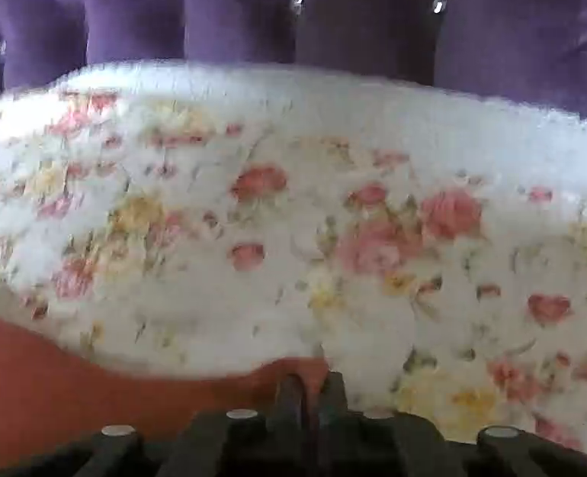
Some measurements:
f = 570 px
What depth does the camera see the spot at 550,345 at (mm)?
152mm.
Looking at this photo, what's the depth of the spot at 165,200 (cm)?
25.0cm.
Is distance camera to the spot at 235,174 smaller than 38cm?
Yes.
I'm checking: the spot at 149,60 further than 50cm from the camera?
No.
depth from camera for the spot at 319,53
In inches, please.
12.8in.
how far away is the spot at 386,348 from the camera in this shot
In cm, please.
16.7cm.
